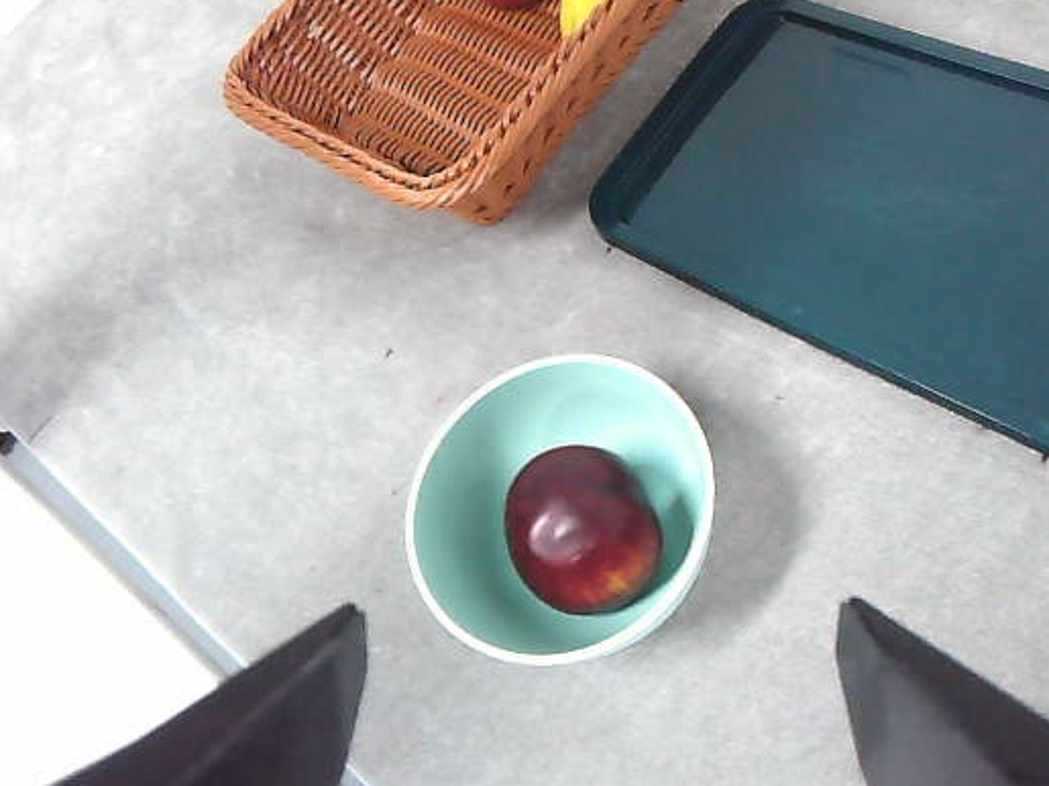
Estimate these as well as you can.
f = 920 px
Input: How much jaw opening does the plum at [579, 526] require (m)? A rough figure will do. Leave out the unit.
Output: 0.06
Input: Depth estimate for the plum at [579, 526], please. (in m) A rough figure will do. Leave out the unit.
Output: 0.33
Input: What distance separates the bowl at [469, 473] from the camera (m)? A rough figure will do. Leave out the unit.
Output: 0.39
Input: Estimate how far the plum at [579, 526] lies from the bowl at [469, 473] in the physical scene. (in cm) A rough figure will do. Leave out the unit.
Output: 8
